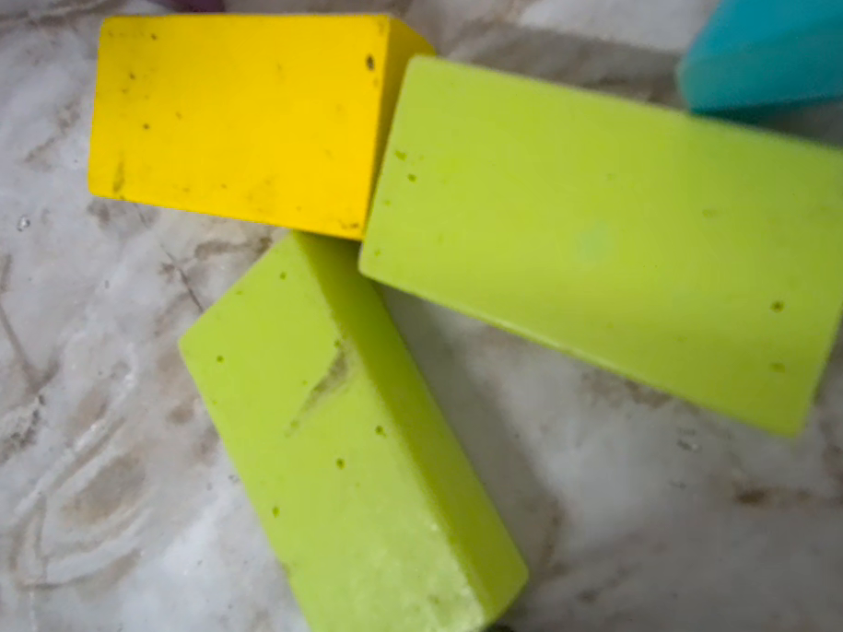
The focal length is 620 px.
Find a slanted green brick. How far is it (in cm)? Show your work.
Position in the image: (348, 458)
Edge pixels: (253, 503), (437, 406)
Size in the image = sqrt((437 - 253)^2 + (503 - 406)^2) = 208 px
Actual size ≈ 3.2 cm
Distance = focal length * actual size / size in the image = 620 * 3.2 / 208 = 9.5 cm
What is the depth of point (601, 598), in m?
0.091
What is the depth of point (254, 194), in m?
0.095
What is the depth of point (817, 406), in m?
0.079
